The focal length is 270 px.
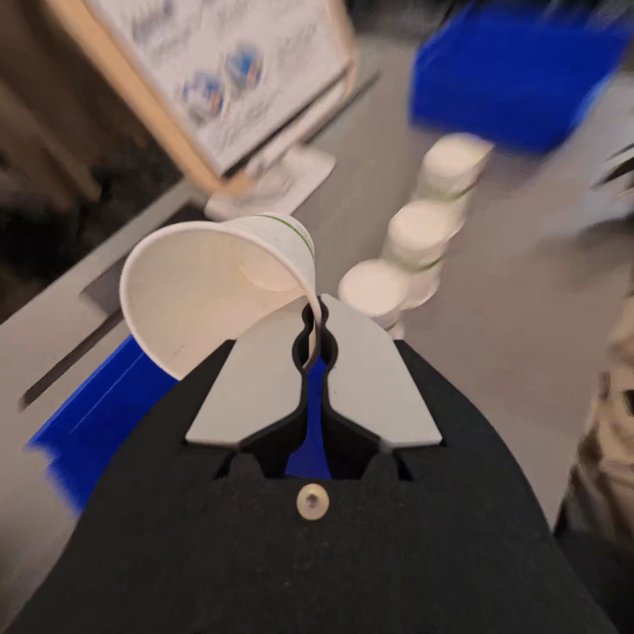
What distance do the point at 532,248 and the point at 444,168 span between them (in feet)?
0.62

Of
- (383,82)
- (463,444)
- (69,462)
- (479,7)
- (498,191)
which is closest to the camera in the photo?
(463,444)

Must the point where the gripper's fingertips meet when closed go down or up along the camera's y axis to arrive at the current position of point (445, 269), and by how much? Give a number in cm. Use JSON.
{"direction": "up", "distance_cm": 6.0}

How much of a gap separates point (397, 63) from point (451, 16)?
2.57 m

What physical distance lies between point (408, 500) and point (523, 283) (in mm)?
423

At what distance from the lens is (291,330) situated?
10.0 cm

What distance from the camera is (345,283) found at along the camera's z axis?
0.890ft

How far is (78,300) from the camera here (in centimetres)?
44.8

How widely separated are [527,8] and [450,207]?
2.13m

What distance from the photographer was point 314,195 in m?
0.50

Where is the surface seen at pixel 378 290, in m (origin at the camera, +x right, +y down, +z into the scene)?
(0.061, -0.027, 0.263)

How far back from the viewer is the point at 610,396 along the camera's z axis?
0.37m

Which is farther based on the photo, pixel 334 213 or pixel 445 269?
pixel 334 213

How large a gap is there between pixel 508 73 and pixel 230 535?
0.84 m

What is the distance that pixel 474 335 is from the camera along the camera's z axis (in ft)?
1.12

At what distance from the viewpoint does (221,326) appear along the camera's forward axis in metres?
0.15

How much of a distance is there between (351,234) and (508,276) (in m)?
0.24

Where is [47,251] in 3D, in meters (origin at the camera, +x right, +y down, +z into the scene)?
(-1.575, -0.380, 1.551)

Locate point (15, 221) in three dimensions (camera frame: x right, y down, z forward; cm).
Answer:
(-162.1, -51.3, 143.1)

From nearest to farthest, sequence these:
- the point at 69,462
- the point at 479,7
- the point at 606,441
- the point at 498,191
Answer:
the point at 69,462 < the point at 606,441 < the point at 498,191 < the point at 479,7

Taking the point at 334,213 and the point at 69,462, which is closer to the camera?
the point at 69,462

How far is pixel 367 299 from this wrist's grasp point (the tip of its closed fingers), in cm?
12.8

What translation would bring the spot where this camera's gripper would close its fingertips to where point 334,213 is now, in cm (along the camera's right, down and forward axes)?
(3.1, -17.4, 32.8)

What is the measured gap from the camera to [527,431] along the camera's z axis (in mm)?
287

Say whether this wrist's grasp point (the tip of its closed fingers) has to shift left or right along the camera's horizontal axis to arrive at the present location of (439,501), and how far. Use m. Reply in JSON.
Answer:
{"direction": "right", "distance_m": 0.024}

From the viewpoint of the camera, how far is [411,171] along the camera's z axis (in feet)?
1.62

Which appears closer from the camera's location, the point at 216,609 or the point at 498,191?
the point at 216,609
